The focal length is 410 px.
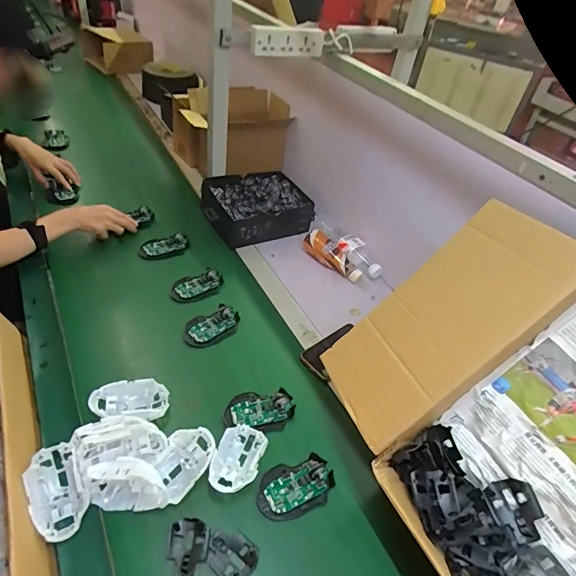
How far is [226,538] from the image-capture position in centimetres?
53.8

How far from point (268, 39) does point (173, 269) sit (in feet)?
1.689

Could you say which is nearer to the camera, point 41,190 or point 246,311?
point 246,311

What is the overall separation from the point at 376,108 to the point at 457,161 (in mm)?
295

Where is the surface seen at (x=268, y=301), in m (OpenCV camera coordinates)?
(-0.042, 0.028, 0.889)

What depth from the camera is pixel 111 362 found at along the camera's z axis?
0.708m

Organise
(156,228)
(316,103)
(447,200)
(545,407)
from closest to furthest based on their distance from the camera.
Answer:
(545,407)
(156,228)
(316,103)
(447,200)

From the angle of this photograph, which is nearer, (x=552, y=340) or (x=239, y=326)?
(x=552, y=340)

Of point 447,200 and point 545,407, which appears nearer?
point 545,407

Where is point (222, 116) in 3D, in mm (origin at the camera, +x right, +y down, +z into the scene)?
(-151, -398, 955)

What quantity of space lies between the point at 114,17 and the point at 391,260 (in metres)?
1.649

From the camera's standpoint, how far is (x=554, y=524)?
0.465m

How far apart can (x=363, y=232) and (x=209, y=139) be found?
622 mm

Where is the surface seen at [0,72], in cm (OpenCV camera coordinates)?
(-56.6, -42.3, 81.1)

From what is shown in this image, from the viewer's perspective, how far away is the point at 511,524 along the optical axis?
47.7 cm

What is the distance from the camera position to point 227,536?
53.9cm

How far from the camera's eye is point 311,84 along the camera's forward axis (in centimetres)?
103.5

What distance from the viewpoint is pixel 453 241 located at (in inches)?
22.65

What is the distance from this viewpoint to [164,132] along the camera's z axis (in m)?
1.397

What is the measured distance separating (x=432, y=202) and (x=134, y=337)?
970 millimetres

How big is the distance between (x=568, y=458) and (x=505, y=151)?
44.8cm

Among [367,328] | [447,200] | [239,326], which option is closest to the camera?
[367,328]

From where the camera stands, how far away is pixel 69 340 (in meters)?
0.742
